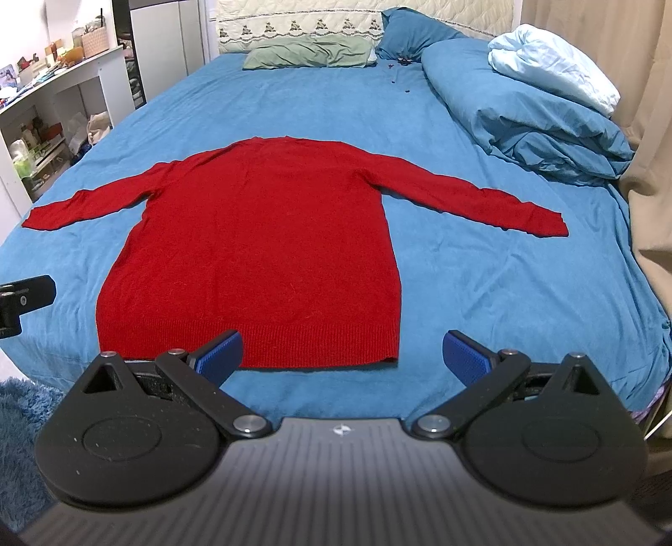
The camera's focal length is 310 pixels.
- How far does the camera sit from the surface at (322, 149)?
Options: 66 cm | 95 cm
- 66 cm
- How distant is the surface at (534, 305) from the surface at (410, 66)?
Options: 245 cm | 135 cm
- 135 cm
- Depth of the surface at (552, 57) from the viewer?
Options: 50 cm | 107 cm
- 50 cm
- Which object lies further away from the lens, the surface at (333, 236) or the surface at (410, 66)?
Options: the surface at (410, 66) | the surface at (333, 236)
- the surface at (410, 66)
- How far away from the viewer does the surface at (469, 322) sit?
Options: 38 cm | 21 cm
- 38 cm
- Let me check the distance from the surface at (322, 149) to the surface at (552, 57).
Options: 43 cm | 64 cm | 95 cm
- 64 cm
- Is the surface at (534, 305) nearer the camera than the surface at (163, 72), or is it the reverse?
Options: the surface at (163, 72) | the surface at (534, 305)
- the surface at (534, 305)
